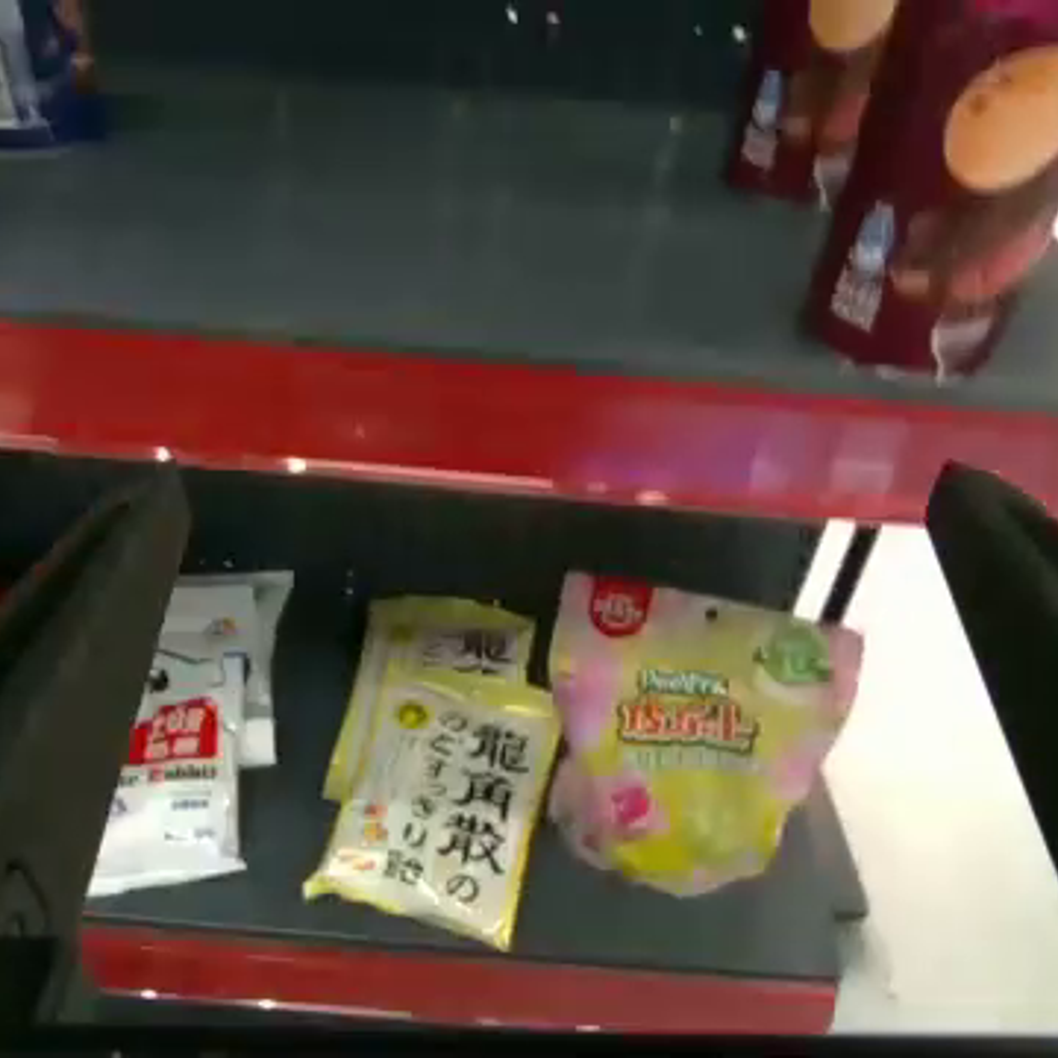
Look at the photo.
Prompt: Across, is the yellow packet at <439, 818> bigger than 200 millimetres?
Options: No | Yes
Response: No

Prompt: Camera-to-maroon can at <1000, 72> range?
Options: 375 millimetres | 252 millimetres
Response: 252 millimetres

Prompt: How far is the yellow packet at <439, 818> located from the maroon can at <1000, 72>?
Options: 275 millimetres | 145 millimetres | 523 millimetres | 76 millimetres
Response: 523 millimetres

